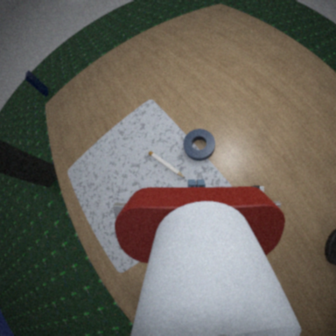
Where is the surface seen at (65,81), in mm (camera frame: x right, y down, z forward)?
(-1583, -1275, 2054)

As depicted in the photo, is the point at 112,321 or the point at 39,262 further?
the point at 39,262

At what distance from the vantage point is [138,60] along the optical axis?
1.670ft

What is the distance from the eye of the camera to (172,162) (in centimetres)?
37.3

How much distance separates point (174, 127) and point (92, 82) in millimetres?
391

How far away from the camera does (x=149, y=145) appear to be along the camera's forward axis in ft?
1.309

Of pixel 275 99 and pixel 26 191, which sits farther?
pixel 26 191

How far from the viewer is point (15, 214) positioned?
1.626 meters

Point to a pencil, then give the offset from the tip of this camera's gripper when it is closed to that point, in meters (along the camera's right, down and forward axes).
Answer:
(165, 164), offset (-0.033, -0.028, 0.194)

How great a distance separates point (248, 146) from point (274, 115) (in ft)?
0.383

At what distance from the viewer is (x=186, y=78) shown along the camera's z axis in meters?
0.435

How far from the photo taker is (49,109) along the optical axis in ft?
1.865

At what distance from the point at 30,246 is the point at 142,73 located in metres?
2.193

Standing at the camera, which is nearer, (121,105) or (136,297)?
(136,297)

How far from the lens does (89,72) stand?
56.6 centimetres

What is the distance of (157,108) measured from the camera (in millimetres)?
424

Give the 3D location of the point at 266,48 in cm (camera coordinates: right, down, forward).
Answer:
(32.0, -40.9, 41.2)

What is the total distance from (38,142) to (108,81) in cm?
200.8
